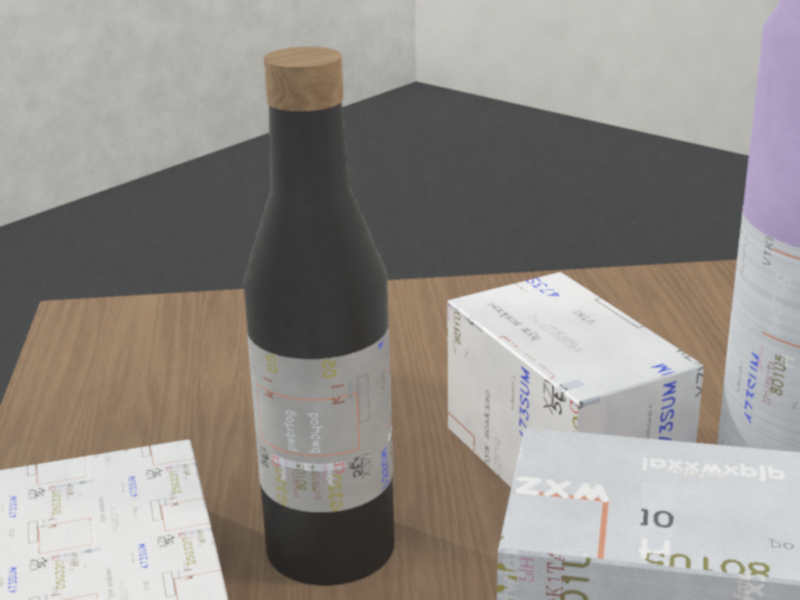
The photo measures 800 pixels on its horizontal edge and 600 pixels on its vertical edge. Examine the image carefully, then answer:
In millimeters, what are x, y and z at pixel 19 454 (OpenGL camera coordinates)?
(-200, -81, -647)

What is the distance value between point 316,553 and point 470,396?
0.428 ft

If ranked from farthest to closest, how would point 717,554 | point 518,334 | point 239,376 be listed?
point 239,376 → point 518,334 → point 717,554

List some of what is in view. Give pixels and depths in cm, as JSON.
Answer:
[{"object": "bottle", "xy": [318, 340], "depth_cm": 49.2}]

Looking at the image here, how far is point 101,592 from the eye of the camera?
0.48 m

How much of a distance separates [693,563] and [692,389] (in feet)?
0.91

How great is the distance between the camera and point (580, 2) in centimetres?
339.0

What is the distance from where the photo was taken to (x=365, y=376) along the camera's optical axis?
0.51 metres

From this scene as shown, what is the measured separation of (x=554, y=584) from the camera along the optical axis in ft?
1.00

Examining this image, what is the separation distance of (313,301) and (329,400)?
45 mm

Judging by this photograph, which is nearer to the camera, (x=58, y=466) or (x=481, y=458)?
(x=58, y=466)

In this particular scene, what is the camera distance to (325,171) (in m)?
0.48

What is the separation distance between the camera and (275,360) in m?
0.50

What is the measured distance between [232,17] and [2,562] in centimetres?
288.6

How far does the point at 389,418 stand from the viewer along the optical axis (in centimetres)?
53.6

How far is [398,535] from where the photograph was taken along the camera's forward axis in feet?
1.90

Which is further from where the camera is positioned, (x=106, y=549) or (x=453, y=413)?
(x=453, y=413)

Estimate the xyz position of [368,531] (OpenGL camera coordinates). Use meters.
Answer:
(-0.014, -0.102, -0.542)
